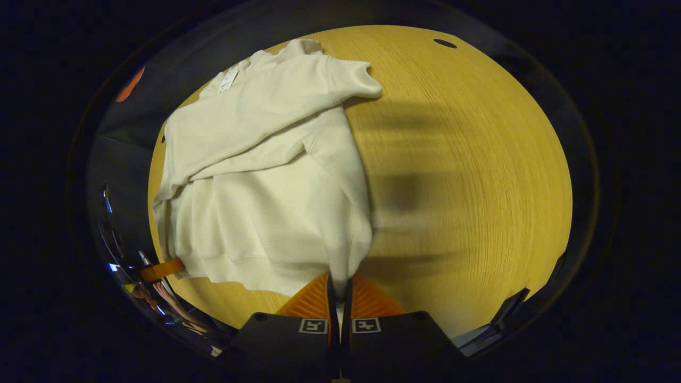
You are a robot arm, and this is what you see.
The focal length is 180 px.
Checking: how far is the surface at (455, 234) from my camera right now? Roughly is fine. 143 millimeters
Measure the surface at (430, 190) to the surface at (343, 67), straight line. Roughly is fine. 208 millimeters
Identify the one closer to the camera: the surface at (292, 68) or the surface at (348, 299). the surface at (348, 299)
